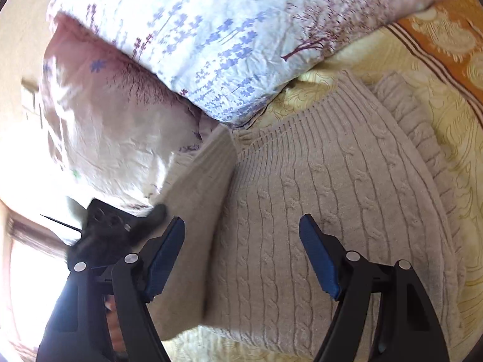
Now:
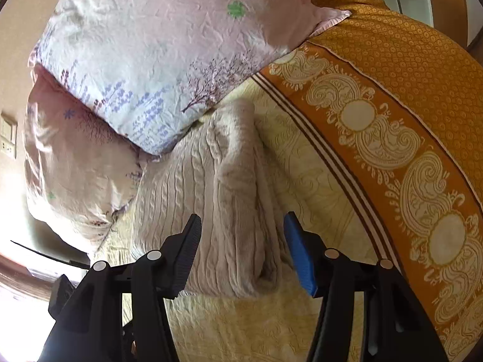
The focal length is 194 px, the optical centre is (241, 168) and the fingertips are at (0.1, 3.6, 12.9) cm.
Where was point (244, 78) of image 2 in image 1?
[376, 26]
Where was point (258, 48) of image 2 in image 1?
out of view
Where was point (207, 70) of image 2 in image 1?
out of view
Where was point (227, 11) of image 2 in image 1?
out of view
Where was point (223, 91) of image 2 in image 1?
[348, 38]
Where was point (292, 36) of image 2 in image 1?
out of view
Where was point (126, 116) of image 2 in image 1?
[187, 60]
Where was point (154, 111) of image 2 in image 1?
[237, 53]
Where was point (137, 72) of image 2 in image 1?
out of view
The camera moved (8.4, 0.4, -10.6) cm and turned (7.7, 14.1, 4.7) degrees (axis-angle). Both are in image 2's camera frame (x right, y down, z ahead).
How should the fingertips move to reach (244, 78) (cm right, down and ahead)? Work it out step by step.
Match in image 1: (376, 26)
Lens distortion: too large to triangulate
Depth ≈ 26.8 cm
Right of the camera ≈ 0.4 cm
Down from the camera ≈ -13.5 cm
Offset = (right, down, depth) − fingertips = (0.4, -13.5, 26.8) − (0.1, 3.6, 12.9) = (0.3, -17.1, 13.9) cm
Between the fingers? no
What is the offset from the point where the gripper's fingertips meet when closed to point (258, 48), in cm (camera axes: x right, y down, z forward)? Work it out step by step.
Match in image 1: out of view, so can't triangulate
Depth ≈ 22.5 cm
Right of the camera ≈ 2.3 cm
Down from the camera ≈ -16.2 cm
Offset = (right, down, depth) − fingertips = (2.3, -16.2, 22.5) − (0.1, 3.6, 12.9) = (2.2, -19.8, 9.6) cm
Between the fingers? no
